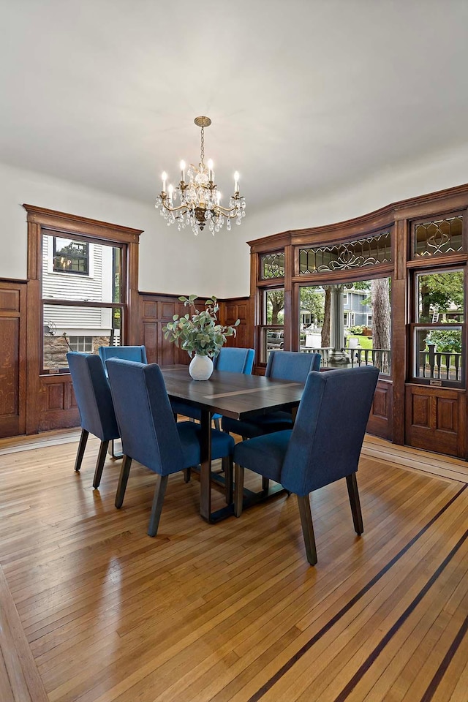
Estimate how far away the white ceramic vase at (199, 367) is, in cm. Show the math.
Edge pixels: (200, 354), (200, 381)
Actual size ≈ 21.9 cm
Size in pixels = 381 − 354 = 27 px
Focal length ≈ 370 px
Distance = focal length × actual size / size in pixels = 370 × 21.9 / 27 = 300.1 cm
